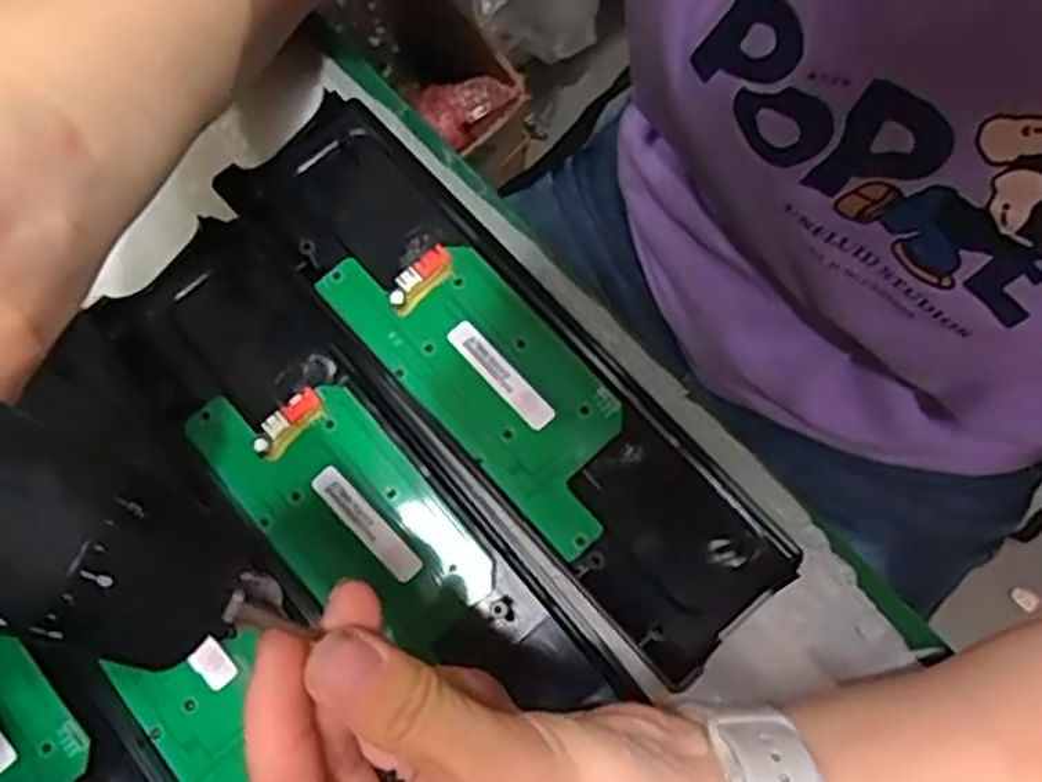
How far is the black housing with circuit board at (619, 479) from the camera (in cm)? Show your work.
Edges: (271, 157), (733, 626)
Actual span ~ 24.4 cm
Span in the image = sqrt((733 - 271)**2 + (626 - 157)**2) = 658 px
Focal length ~ 860 px
Distance = focal length * actual span / span in the image = 860 * 24.4 / 658 = 31.9 cm
